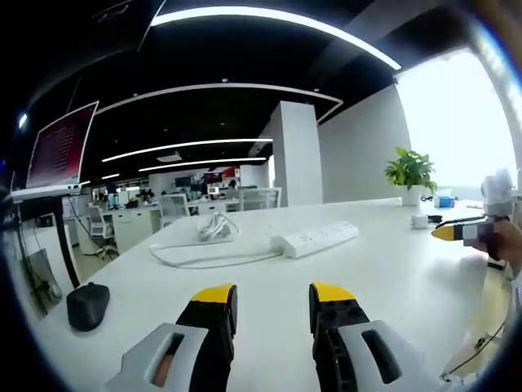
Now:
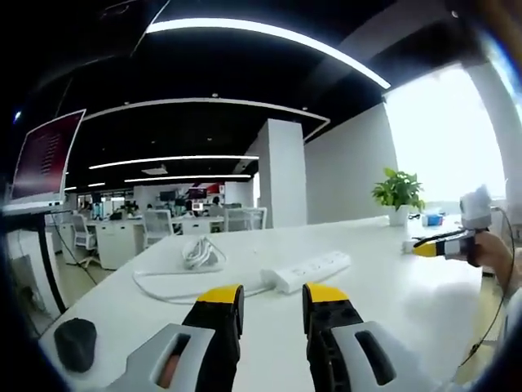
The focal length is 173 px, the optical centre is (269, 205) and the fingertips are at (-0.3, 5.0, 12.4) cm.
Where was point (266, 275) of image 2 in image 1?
[275, 241]
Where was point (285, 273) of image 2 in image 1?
[293, 238]
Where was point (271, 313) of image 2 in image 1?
[277, 275]
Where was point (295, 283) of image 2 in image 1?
[302, 248]
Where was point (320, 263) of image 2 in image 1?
[328, 231]
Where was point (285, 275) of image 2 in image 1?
[293, 240]
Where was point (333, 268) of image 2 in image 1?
[340, 237]
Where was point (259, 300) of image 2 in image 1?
[267, 264]
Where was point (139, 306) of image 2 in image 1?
[153, 273]
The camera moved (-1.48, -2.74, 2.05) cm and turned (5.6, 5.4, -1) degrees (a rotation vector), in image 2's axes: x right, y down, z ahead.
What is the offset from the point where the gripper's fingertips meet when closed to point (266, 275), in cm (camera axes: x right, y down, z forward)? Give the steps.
Match in image 1: (275, 241)
Lens distortion: too large to triangulate
Estimated depth ≈ 31.4 cm
Right of the camera ≈ -0.6 cm
Down from the camera ≈ 13.4 cm
Offset = (right, down, depth) - fingertips = (-0.6, 13.4, 31.4) - (-0.3, 5.0, 12.4) = (-0.3, 8.4, 19.0) cm
If I closed now, would that point be between the fingertips? no
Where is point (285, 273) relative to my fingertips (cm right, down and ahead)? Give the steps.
Match in image 1: (293, 238)
Lens distortion: too large to triangulate
Estimated depth ≈ 29.6 cm
Right of the camera ≈ 3.0 cm
Down from the camera ≈ 12.2 cm
Offset = (right, down, depth) - fingertips = (3.0, 12.2, 29.6) - (-0.3, 5.0, 12.4) = (3.3, 7.2, 17.2) cm
If I closed now, would that point be between the fingertips? no
